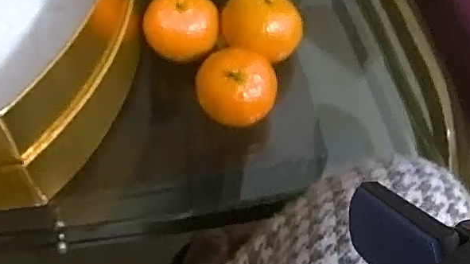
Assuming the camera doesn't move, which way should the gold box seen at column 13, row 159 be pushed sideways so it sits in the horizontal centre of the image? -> right
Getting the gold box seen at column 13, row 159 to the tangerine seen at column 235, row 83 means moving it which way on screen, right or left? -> right
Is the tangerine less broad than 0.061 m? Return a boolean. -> true
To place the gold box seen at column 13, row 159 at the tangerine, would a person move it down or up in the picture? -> up
